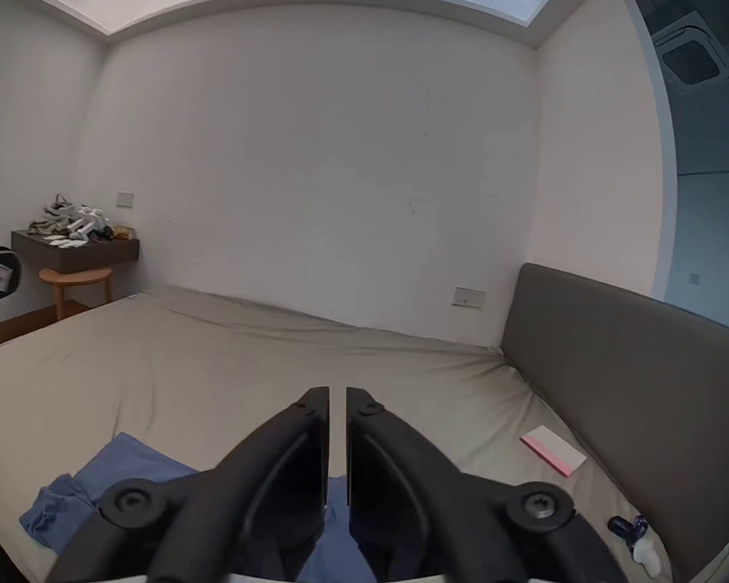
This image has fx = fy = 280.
If I'm looking through this camera, how far away is the surface at x=192, y=80? (Unit: metres)
It's 1.14 meters away.
I want to know how far the surface at x=261, y=272 is from the camera. (Unit: metres)
Looks like 1.40 meters.
Estimate depth: the surface at x=231, y=243. (Unit: metres)
The depth is 1.37 meters.
What's the distance to the surface at x=150, y=94 from the camera position? (Unit: metres)
Looks like 1.14 meters.
What's the camera depth reading for the surface at x=424, y=347? (Unit: metres)
It's about 1.32 meters away.
How far is the surface at x=188, y=158 from where the picture was taken? (Unit: metres)
Roughly 1.26 meters from the viewpoint.
Depth of the surface at x=526, y=276 from the viewer? (Unit: metres)
Looks like 1.26 meters.
